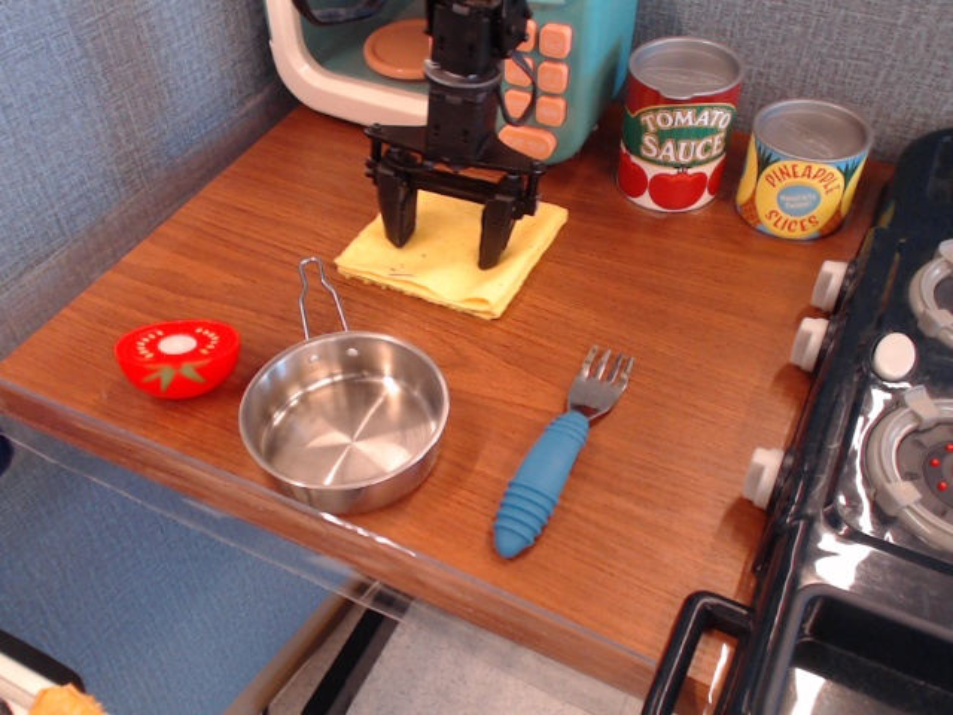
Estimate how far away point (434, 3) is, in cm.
46.1
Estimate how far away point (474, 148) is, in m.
0.489
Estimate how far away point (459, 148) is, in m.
0.490
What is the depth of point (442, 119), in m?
0.483
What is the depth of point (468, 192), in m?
0.512
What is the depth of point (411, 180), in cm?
51.9
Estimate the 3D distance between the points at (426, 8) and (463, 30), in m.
0.024
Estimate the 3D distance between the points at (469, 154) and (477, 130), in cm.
1.4
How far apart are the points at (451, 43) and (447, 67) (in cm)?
1.3
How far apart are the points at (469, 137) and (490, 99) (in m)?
0.027
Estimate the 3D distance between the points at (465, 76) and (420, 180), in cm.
7.3
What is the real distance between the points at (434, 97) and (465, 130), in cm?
2.4
